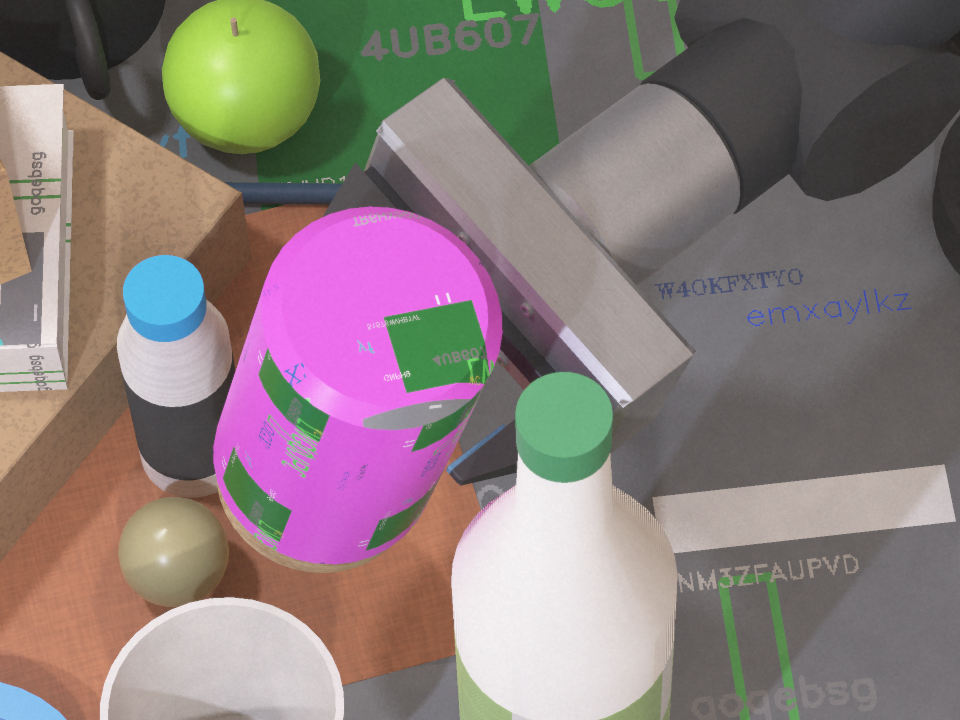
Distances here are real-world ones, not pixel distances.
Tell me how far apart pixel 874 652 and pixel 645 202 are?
0.226 metres

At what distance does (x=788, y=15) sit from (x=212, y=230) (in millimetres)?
261

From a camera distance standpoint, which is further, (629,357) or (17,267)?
(17,267)

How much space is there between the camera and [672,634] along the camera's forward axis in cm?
124.3

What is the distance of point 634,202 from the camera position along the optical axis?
50.96 inches

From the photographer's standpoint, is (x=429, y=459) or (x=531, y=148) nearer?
(x=429, y=459)

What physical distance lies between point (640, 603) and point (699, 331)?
0.984 ft

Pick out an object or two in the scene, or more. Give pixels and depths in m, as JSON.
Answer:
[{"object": "jar", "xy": [353, 386], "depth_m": 1.191}, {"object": "ball", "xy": [173, 551], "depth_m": 1.395}]

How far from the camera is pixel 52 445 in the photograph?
4.675 feet

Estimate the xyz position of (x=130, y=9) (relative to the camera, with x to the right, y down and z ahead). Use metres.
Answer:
(-0.147, -0.147, 1.531)

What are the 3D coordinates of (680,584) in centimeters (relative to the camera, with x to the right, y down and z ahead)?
(7.9, 8.8, 142.9)

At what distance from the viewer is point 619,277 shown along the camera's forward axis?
1.278m

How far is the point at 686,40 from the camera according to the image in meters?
1.382

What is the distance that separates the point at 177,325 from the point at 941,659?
32.4 cm

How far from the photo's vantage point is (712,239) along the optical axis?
1.506m

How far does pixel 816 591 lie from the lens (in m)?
1.427

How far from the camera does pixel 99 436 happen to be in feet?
4.795

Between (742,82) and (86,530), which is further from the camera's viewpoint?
(86,530)
